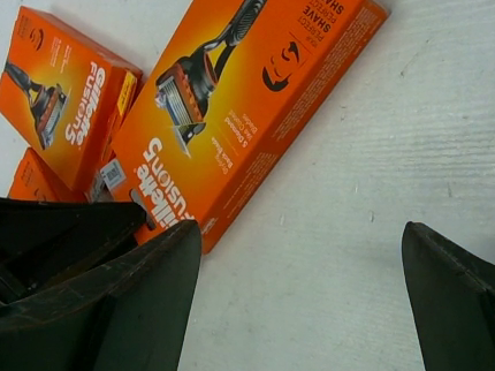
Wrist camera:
Prompt: Is the orange cardboard razor box seen at (276, 23) still farther away than 78 mm along the line the tool tip is pointing? Return a boolean.
Response: true

Prompt: If I wanted my jaws lined up with the orange cardboard razor box seen at (276, 23), how far would I slide sideways in millimetres? Leave out the unit. Use signs: + is right.
Response: -9

